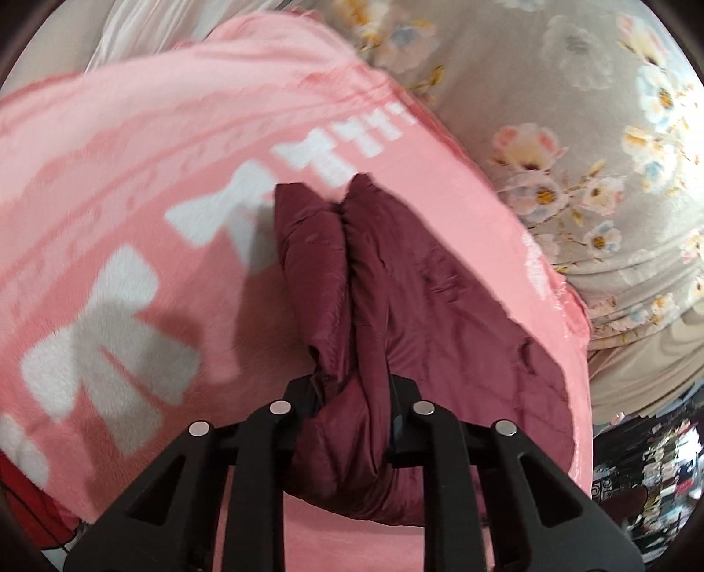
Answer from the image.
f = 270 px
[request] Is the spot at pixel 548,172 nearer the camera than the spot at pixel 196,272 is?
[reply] no
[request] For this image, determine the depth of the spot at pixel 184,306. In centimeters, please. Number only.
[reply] 13.6
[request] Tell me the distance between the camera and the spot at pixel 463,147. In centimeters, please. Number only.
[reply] 65.0
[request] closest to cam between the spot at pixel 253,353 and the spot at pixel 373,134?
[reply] spot at pixel 253,353
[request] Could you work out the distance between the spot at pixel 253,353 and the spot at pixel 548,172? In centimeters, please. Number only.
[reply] 82.3
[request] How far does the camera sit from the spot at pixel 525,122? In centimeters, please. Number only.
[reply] 49.0
